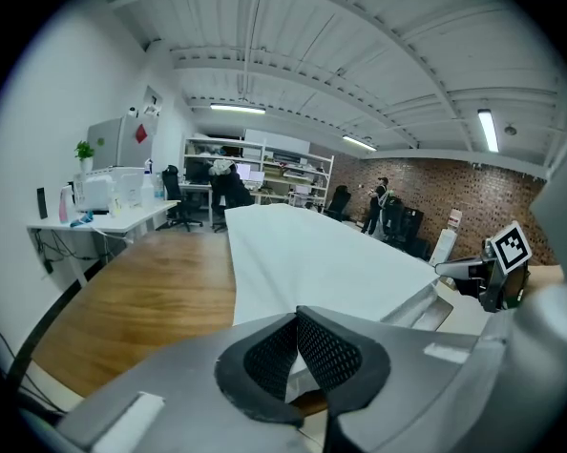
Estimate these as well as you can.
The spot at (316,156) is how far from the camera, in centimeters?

361.7 cm.

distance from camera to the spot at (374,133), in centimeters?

309.3 cm.

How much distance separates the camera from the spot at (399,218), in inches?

94.7 in.

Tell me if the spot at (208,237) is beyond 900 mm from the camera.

No.

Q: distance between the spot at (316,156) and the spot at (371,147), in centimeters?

160.4 cm.

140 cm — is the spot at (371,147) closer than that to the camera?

No.

